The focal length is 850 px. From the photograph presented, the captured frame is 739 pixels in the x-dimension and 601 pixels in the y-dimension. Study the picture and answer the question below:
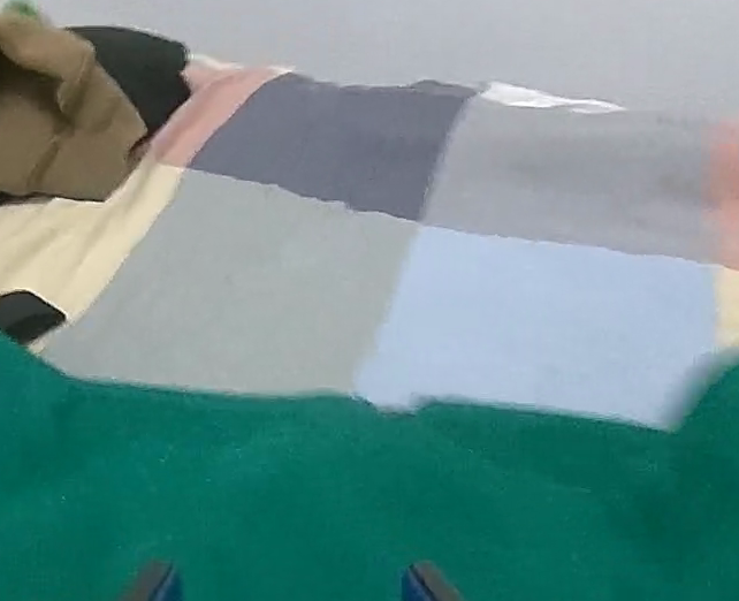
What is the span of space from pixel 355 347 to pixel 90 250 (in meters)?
0.179

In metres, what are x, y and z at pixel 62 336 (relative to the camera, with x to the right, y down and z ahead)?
(-0.154, 0.017, 0.409)

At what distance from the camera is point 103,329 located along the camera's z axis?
41.3 cm

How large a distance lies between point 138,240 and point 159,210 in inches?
1.26

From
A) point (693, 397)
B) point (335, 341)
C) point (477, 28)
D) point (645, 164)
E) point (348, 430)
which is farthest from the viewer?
point (477, 28)

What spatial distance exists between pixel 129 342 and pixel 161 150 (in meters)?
0.188

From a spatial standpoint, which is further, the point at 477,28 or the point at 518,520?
the point at 477,28

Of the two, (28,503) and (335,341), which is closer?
(28,503)

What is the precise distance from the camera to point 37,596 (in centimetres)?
25.1

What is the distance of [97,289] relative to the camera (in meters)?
0.440

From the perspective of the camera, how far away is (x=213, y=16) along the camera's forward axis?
1548 mm

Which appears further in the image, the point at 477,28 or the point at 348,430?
the point at 477,28

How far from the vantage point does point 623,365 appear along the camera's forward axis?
37.3 centimetres

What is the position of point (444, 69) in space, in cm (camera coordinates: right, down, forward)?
(14.0, -41.7, 149.6)

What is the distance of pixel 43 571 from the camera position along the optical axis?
0.851 feet

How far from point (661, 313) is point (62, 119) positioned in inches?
14.97

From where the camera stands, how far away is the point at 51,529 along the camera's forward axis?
275mm

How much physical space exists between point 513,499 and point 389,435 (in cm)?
5.1

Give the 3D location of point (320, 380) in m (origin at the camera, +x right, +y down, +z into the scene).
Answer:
(-0.022, 0.036, 0.378)

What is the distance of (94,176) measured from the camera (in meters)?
0.513

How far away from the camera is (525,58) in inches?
56.82

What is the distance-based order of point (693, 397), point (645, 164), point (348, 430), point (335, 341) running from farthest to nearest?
1. point (645, 164)
2. point (335, 341)
3. point (348, 430)
4. point (693, 397)

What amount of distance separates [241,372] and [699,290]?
23.1cm
